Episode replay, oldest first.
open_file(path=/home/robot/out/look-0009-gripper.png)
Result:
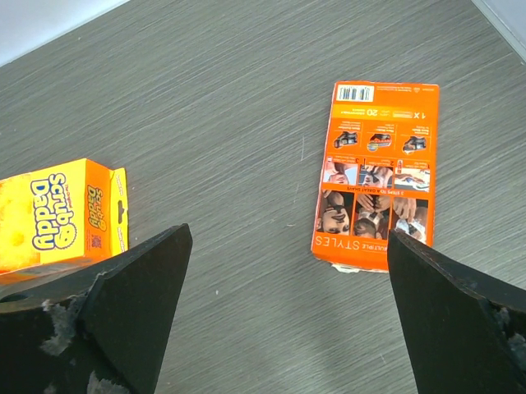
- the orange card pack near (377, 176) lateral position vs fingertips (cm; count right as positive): 7.9
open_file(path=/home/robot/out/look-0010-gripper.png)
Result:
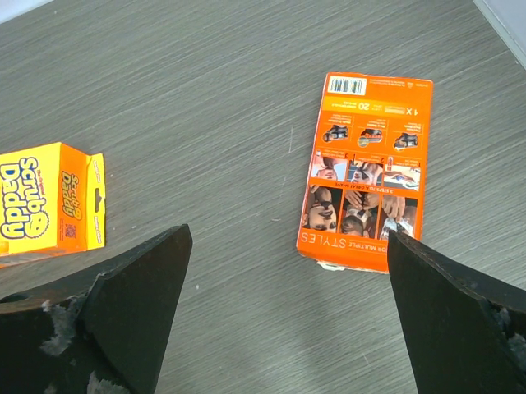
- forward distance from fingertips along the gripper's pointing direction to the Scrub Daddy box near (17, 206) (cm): 12.1
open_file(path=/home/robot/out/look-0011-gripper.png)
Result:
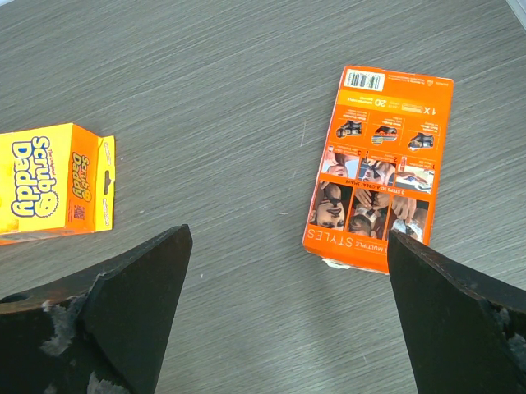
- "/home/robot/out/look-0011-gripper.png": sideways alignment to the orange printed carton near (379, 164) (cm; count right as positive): 7.7
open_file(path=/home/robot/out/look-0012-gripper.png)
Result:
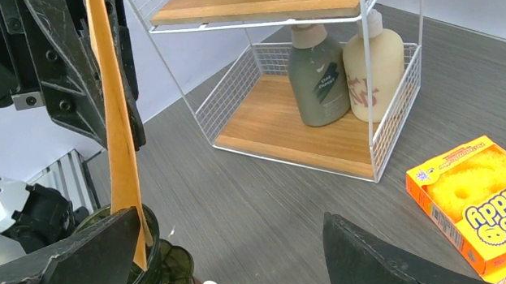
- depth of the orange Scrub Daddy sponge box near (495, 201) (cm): 36.9
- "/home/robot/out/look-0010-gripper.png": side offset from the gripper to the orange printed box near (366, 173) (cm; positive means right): 6.7
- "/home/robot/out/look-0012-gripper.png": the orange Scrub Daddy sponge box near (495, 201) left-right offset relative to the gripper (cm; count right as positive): 27.9
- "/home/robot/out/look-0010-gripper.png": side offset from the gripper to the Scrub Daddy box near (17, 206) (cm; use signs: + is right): -25.6
